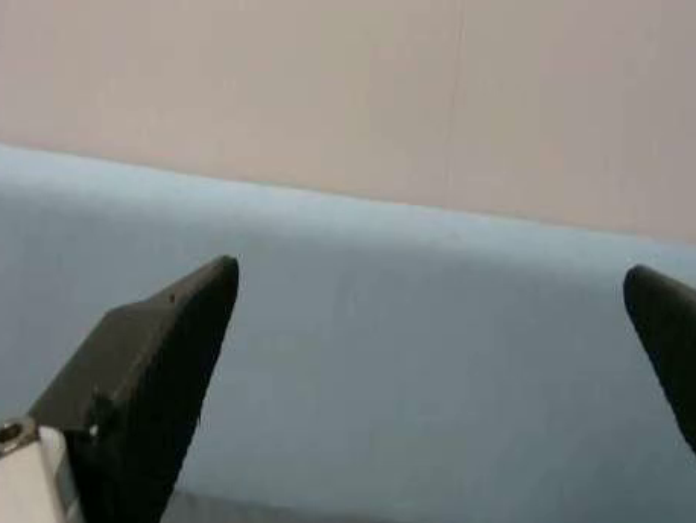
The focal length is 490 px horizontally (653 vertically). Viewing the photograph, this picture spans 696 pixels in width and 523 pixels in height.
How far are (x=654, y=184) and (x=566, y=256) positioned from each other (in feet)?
0.505

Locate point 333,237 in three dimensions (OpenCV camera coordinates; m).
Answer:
(-0.020, -0.026, 0.744)

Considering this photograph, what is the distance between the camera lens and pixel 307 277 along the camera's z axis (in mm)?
758

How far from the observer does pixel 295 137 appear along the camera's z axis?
74.6cm

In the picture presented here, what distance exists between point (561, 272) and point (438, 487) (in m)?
0.327

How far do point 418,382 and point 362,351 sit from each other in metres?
0.096

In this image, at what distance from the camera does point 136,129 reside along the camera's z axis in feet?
2.535

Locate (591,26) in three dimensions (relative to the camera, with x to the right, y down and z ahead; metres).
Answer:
(0.345, -0.249, 0.674)

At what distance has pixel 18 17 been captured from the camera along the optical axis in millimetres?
764

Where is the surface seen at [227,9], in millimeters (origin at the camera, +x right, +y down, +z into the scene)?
(-170, -269, 728)

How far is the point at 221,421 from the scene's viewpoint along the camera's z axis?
817 millimetres

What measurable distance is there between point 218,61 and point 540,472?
68.8 centimetres

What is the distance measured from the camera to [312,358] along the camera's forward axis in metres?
0.782

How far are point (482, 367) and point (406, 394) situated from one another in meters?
0.124

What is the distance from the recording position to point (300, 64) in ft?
2.389

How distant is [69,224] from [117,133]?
12.9cm

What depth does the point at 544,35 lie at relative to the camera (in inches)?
26.92

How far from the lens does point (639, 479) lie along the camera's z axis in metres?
0.745
